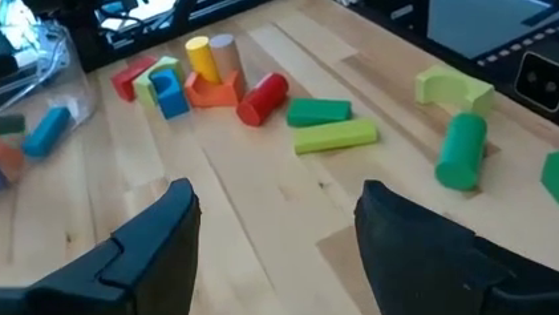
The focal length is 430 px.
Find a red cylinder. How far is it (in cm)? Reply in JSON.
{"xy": [266, 97], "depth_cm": 45.2}
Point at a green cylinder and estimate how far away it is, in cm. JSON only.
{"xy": [461, 156], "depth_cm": 32.4}
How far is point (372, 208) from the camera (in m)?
0.093
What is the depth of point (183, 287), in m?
0.086
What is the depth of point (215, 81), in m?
0.516
